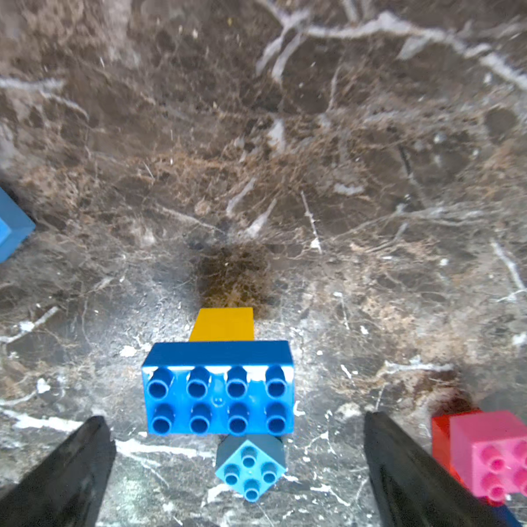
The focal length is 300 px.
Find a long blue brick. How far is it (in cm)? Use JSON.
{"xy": [217, 387], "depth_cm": 12.3}
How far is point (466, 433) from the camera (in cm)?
15.8
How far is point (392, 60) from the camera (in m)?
0.15
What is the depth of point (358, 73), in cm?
14.8
